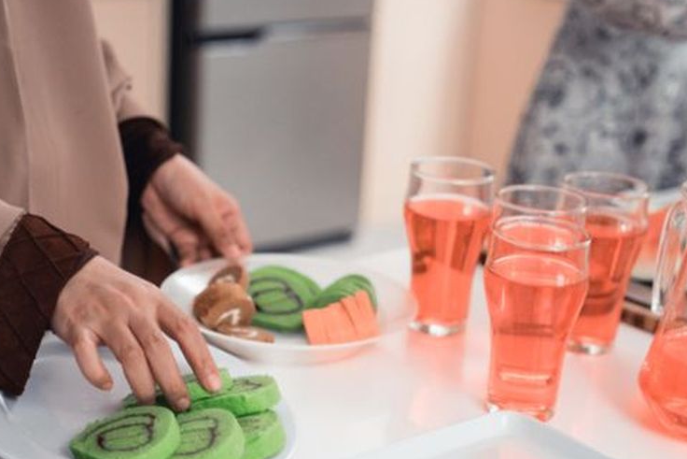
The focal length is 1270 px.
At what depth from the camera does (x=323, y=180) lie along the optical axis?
3.68m

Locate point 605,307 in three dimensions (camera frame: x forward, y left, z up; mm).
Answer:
(1128, -234, -69)

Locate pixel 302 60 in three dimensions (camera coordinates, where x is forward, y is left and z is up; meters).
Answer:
(3.50, 0.11, 0.46)

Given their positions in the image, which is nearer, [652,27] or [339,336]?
[339,336]

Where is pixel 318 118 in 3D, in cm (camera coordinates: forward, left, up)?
(360, 7, 31)

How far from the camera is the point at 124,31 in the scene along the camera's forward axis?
318 cm

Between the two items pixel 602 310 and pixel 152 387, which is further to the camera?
pixel 602 310

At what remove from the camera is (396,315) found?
1.15 m

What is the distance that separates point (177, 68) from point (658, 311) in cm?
242

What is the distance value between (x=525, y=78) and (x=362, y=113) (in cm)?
54

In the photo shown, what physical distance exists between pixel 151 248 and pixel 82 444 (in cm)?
56

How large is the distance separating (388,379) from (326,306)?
3.7 inches

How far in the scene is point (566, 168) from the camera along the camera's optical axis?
7.06 feet

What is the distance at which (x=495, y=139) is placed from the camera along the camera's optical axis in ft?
13.2

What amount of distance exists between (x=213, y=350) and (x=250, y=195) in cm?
246

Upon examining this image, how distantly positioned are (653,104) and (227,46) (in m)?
1.49

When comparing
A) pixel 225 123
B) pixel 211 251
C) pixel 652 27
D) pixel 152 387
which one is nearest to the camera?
pixel 152 387

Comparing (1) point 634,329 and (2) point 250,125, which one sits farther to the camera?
(2) point 250,125

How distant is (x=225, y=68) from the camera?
3321 mm

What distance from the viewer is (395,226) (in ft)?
13.2

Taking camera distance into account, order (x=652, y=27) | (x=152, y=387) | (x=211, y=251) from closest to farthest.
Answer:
(x=152, y=387), (x=211, y=251), (x=652, y=27)

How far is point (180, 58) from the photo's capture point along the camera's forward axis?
329 cm

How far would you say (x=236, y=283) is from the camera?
1154 millimetres
